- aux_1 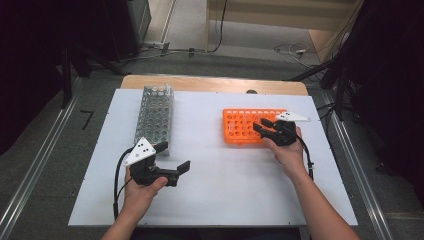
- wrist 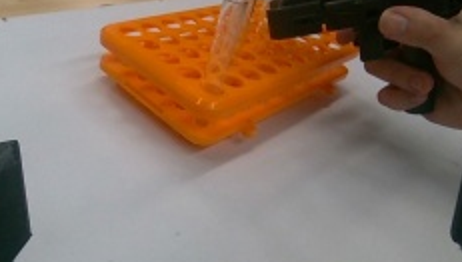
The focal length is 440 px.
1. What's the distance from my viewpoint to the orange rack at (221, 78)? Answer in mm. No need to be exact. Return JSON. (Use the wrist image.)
{"answer_mm": 299}
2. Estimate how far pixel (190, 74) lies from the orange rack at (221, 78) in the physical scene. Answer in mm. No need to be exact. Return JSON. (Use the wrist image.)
{"answer_mm": 32}
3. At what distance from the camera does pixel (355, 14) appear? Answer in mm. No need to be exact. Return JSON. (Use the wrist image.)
{"answer_mm": 326}
